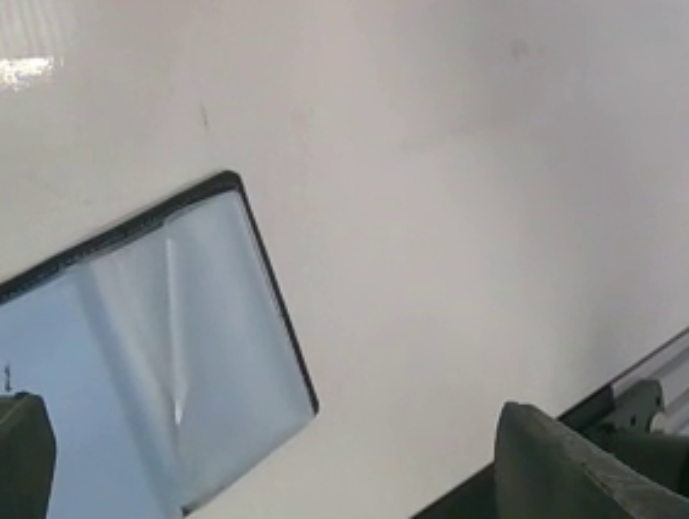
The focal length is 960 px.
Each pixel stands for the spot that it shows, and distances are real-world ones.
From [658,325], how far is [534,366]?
171mm

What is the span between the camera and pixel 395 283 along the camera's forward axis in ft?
1.422

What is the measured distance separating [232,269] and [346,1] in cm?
14.3

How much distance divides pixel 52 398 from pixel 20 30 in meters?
0.114

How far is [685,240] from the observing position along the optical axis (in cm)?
70.1

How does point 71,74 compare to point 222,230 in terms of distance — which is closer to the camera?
point 71,74

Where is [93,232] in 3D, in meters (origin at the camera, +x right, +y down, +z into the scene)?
(-0.082, -0.009, 0.310)

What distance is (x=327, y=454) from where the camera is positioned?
0.394 m

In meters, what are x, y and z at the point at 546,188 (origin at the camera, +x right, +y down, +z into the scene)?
(0.113, -0.039, 0.544)

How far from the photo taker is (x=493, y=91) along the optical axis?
1.648 feet

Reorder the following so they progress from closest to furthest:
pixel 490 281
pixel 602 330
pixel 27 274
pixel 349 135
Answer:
pixel 27 274 → pixel 349 135 → pixel 490 281 → pixel 602 330

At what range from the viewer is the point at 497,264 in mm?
502

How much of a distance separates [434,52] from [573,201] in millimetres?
152

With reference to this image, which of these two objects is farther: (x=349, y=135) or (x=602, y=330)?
(x=602, y=330)

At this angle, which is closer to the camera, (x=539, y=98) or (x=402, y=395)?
(x=402, y=395)

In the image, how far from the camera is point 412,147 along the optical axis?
1.466 ft

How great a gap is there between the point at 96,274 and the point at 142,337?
0.027 m

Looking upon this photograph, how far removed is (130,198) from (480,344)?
226 millimetres

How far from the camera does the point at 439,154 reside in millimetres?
463

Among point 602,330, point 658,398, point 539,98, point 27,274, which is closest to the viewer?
point 27,274

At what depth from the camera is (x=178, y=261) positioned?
323mm

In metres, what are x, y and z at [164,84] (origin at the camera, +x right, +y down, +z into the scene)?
(-0.064, -0.061, 0.336)

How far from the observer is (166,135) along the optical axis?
0.336 m
